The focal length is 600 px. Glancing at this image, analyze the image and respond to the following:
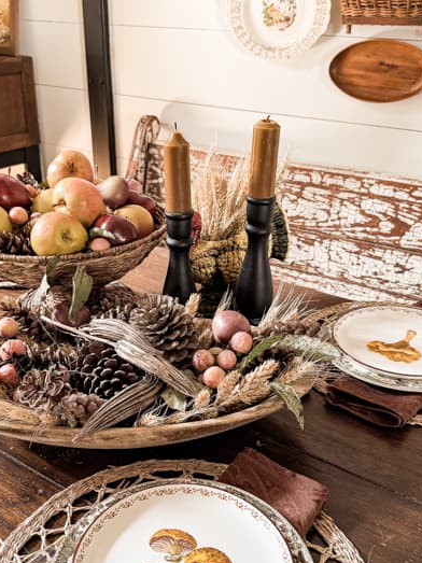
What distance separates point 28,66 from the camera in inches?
106

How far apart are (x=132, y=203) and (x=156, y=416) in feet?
1.45

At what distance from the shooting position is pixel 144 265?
4.59ft

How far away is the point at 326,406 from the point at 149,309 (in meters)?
0.32

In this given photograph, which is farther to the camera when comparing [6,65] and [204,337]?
[6,65]

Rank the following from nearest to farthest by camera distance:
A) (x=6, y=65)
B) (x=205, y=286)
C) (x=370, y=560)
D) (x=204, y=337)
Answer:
(x=370, y=560), (x=204, y=337), (x=205, y=286), (x=6, y=65)

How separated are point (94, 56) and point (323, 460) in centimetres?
215

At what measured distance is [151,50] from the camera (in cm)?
236

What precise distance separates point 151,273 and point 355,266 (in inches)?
37.8

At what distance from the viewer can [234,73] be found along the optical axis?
2195 mm

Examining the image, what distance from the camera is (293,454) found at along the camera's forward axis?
30.9 inches

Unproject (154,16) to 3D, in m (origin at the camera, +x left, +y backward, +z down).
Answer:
(0.21, -2.30, -0.97)

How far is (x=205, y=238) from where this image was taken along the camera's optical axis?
1043 mm

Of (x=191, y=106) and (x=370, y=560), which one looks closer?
(x=370, y=560)

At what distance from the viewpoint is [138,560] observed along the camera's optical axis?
1.92 ft

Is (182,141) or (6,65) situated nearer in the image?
(182,141)

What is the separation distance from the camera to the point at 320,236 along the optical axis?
2.10 metres

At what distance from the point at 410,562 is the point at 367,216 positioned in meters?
1.49

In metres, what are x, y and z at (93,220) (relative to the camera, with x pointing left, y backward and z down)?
(0.18, -0.94, -0.09)

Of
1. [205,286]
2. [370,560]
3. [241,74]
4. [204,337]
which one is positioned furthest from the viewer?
[241,74]

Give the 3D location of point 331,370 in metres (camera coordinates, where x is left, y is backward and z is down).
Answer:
(-0.19, -0.95, 0.14)

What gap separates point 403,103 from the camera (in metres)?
1.90

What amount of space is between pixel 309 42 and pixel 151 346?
5.05ft
